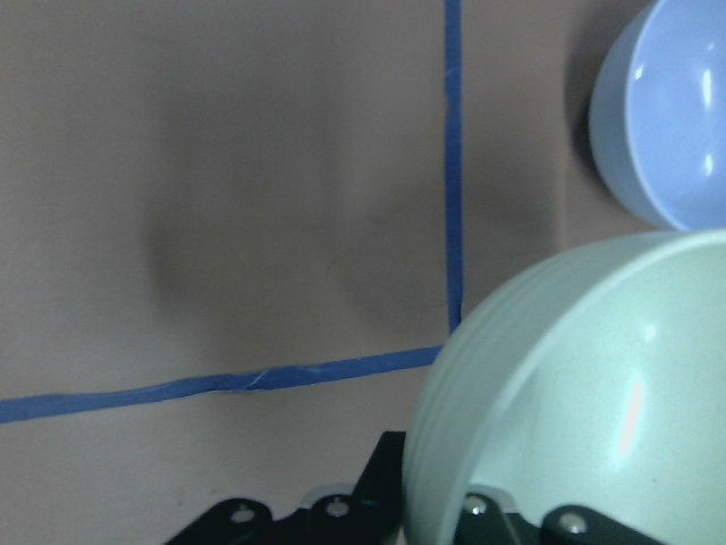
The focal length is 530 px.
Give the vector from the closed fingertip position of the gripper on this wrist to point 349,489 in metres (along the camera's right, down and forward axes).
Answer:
(-0.021, 0.054, 0.112)

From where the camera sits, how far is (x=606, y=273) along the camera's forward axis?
0.109 meters

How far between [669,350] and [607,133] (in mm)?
142

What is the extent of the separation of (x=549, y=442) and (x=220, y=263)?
6.37 inches

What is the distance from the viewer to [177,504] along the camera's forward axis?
0.251 m

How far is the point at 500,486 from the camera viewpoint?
0.521ft

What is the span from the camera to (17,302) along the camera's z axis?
22.3 cm

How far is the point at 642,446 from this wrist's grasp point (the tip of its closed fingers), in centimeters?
7.5

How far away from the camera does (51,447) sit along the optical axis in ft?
0.762

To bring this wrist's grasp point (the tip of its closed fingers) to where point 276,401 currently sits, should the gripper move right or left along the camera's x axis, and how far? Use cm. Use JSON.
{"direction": "left", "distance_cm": 5.7}

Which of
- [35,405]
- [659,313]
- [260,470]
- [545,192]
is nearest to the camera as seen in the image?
[659,313]

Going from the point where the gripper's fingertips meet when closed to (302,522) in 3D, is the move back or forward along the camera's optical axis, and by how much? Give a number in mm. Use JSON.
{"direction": "back", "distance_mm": 53}

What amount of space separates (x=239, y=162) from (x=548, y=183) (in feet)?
0.559

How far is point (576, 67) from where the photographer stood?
0.296 m

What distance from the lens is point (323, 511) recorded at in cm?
11.1

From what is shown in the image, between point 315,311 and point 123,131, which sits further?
point 315,311

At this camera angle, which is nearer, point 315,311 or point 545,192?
point 315,311

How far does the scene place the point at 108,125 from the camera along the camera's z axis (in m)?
0.229

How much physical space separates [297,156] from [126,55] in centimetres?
8.5

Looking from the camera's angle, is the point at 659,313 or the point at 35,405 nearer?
the point at 659,313

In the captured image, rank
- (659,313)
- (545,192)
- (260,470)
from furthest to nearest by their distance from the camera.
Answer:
(545,192) > (260,470) > (659,313)

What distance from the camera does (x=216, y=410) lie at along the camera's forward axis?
0.253 metres

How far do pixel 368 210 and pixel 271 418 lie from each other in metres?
0.115

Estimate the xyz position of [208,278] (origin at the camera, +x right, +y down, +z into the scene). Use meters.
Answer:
(-0.074, 0.002, 0.247)

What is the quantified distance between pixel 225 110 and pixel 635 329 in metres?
0.193

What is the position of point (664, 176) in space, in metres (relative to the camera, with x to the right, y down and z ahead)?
(0.177, -0.058, 0.312)

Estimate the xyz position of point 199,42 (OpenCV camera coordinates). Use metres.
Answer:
(-0.075, -0.105, 0.237)
